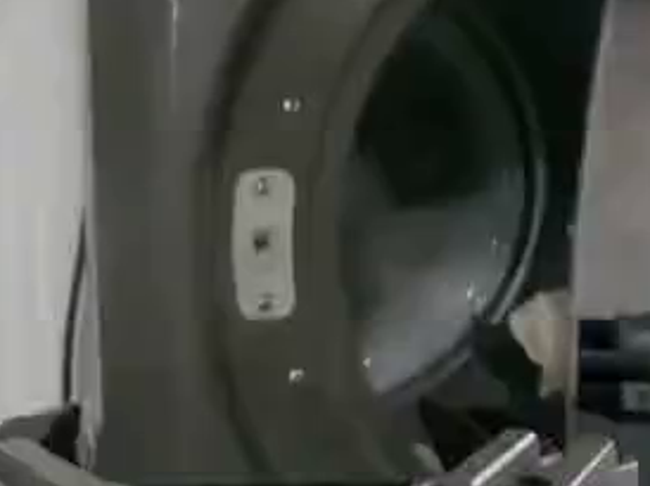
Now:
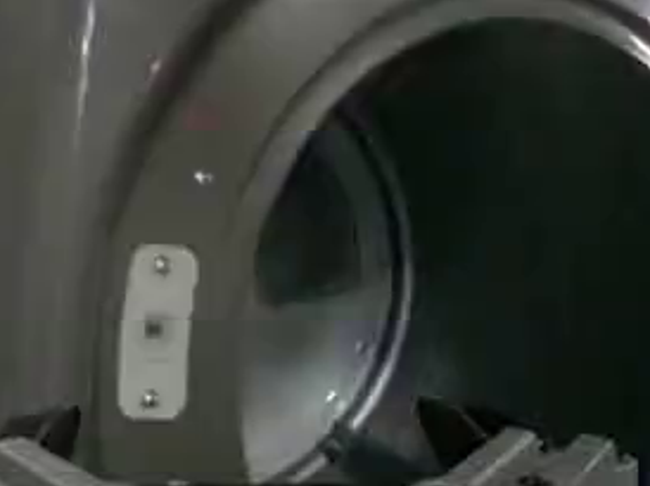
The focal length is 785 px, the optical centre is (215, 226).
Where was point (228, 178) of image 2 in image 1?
[314, 103]
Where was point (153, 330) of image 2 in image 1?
[260, 244]
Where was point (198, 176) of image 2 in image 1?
[286, 105]
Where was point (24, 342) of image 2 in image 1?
[152, 265]
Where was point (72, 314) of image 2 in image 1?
[187, 238]
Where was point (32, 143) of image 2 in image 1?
[138, 97]
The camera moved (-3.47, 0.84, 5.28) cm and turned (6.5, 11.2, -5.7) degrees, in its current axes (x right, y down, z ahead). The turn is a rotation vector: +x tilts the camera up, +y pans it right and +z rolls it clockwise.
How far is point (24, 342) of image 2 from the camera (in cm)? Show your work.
Match in image 1: (152, 265)
Lens distortion: small
Corrected for the turn = (152, 265) rotated by (-6.5, -11.2, 5.7) degrees = (-17, 344)
Shift in x = -17 - 24 = -41 px
Pixels from centre = -17 - 215 = -232 px
Depth = (focal length × move right - pixels from centre × move ahead) / shift = (785 × (-3.47) - (-232) × 5.28) / (-41) = (-2723.95 - (-1224.96)) / (-41) = -1498.99 / (-41) = 36.6 cm
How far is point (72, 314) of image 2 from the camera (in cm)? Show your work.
Match in image 1: (187, 238)
Lens distortion: small
Corrected for the turn = (187, 238) rotated by (-6.5, -11.2, 5.7) degrees = (24, 318)
Shift in x = 24 - 72 = -48 px
Pixels from centre = 24 - 215 = -191 px
Depth = (focal length × move right - pixels from centre × move ahead) / shift = (785 × (-3.47) - (-191) × 5.28) / (-48) = (-2723.95 - (-1008.48)) / (-48) = -1715.47 / (-48) = 35.7 cm
